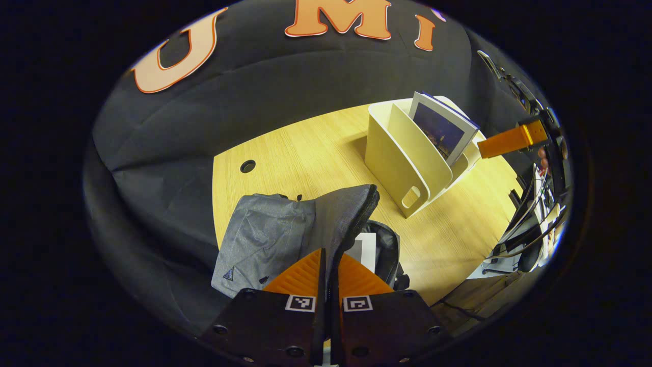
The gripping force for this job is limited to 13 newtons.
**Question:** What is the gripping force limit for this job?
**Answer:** 13 newtons

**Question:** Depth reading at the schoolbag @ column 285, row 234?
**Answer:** 325 mm.

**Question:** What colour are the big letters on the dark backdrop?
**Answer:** The big letters are orange.

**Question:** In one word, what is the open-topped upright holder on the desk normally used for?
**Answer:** Filing

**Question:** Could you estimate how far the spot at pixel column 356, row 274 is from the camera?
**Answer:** 96 mm.

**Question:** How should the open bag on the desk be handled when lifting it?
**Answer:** Keep it upright to avoid spills

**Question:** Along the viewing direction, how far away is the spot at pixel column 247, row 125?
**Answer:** 493 mm.

